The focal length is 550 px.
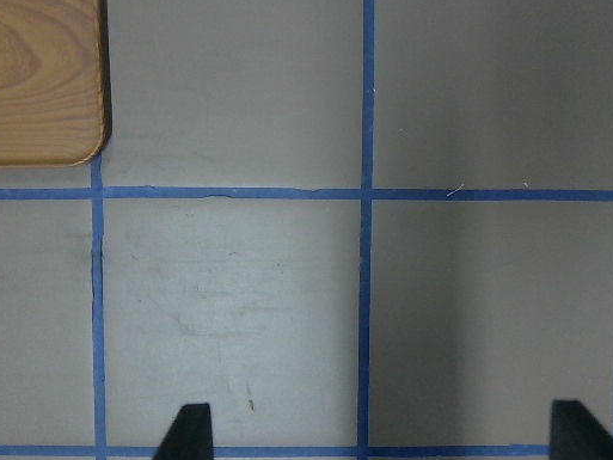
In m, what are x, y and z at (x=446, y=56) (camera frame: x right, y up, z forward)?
(0.125, 0.155, 0.483)

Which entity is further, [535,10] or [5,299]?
[5,299]

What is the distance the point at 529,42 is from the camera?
1.572 feet

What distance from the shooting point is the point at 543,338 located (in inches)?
19.84

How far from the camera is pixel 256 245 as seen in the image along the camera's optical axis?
50.5 centimetres

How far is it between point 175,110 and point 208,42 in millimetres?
67

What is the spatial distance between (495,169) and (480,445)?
0.258 m

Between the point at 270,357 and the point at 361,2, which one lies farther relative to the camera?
the point at 270,357

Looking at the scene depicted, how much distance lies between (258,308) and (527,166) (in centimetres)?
27.6

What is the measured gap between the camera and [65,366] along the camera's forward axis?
52.1 cm

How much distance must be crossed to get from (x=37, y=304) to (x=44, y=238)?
6.1 centimetres

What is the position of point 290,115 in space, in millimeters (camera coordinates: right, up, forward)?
(-14, 103, 493)

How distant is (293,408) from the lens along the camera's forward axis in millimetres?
518

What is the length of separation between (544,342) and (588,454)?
1.370 feet

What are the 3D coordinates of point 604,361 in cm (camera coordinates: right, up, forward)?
(27.7, -12.3, 50.4)

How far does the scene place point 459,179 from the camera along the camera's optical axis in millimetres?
493

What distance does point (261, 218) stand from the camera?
0.502m

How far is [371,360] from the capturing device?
1.677ft

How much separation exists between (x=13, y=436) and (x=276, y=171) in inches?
13.58

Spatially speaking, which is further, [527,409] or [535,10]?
[527,409]

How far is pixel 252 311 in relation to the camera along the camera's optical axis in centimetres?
51.1
